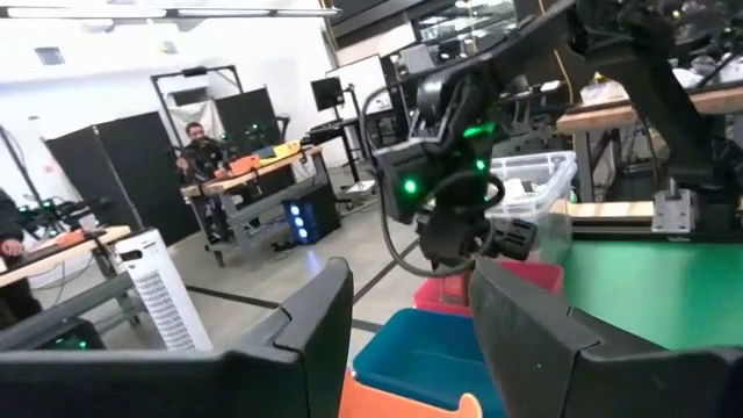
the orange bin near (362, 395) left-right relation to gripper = left
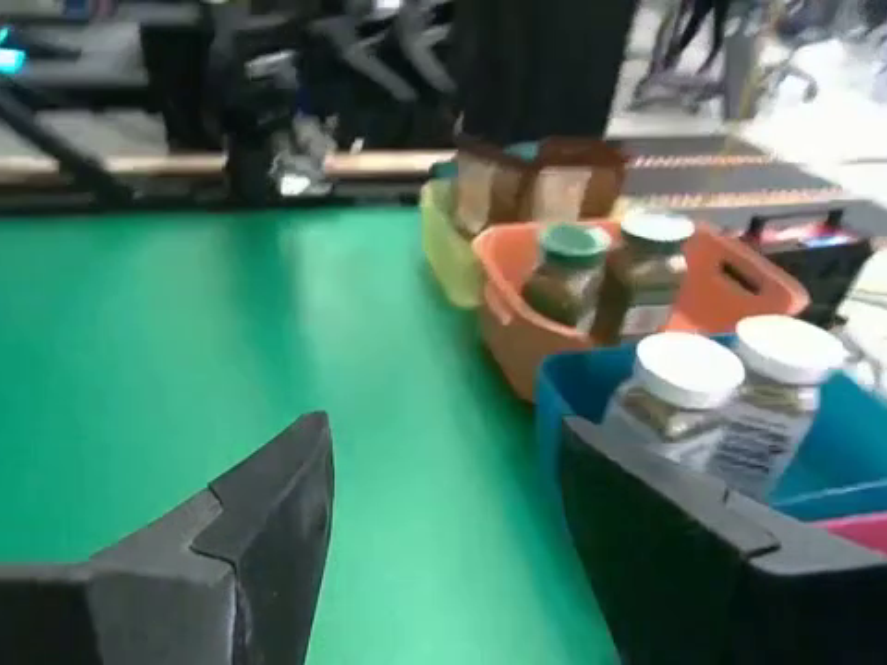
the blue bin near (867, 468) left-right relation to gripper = right
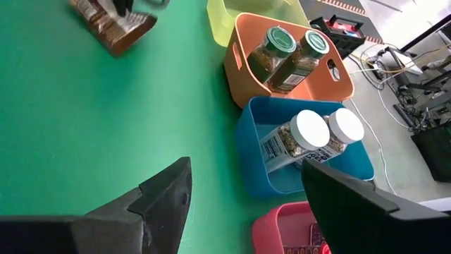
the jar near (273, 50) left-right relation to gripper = right
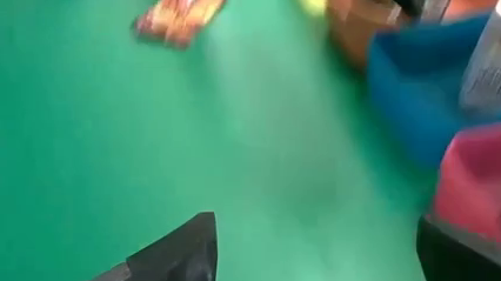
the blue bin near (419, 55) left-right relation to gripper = right
